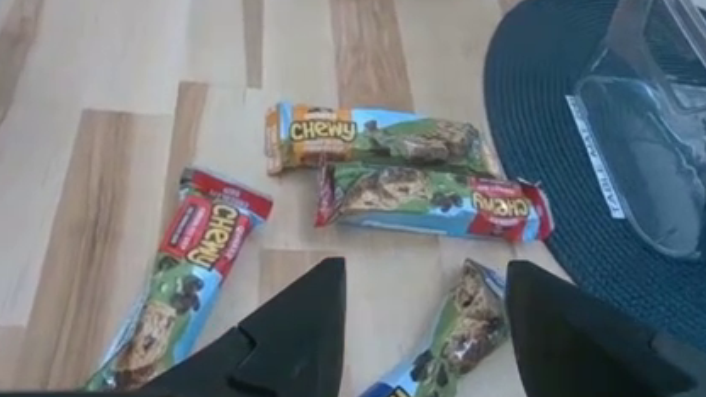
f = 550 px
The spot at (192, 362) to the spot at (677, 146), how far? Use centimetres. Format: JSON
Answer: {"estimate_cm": 39.3}
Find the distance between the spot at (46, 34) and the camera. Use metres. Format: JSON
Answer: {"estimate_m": 0.298}
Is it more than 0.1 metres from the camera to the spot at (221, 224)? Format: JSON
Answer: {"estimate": true}
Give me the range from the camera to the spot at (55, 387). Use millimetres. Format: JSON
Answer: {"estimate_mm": 208}
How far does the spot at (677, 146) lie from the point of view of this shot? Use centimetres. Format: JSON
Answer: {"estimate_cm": 36.9}
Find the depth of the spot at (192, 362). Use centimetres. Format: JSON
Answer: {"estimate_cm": 6.7}
